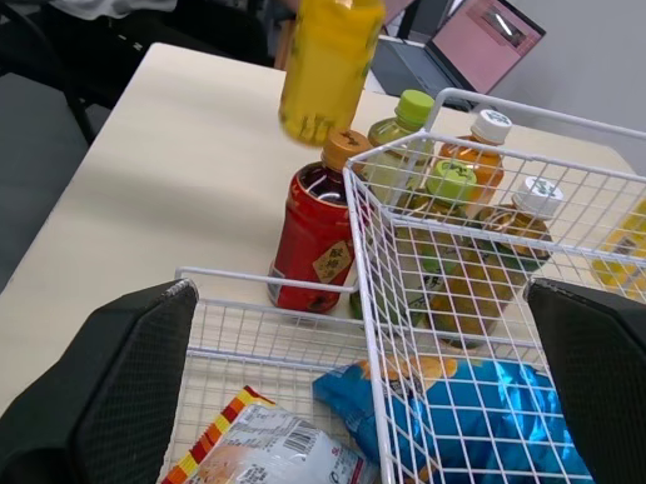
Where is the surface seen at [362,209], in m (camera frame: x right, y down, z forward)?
(0.019, -0.016, 0.236)

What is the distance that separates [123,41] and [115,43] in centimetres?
2.0

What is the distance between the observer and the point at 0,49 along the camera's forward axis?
1.08 m

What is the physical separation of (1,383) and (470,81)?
45.78 inches

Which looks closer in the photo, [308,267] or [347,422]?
[347,422]

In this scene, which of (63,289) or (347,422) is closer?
(347,422)

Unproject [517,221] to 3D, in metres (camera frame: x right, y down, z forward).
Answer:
(0.136, -0.014, 0.340)

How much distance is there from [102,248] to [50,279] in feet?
0.15

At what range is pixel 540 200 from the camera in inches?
12.88

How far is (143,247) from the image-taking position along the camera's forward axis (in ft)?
1.32

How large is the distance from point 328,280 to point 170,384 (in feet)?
0.91

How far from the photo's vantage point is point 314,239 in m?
0.33

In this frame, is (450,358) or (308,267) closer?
(450,358)

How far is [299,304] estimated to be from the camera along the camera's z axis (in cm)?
37.1

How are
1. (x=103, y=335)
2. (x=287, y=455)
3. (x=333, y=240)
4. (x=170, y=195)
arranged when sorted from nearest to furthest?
(x=103, y=335) < (x=287, y=455) < (x=333, y=240) < (x=170, y=195)

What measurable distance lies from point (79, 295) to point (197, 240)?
0.344 feet

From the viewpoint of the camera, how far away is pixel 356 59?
0.33 meters

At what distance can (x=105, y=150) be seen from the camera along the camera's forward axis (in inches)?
18.97

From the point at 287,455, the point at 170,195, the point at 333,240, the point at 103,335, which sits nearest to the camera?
the point at 103,335

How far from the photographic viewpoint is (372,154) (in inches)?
9.72

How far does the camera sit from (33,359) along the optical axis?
0.31 meters

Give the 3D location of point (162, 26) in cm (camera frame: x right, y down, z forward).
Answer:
(-37.4, -50.0, 113.9)

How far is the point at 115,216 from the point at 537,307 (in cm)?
39.0
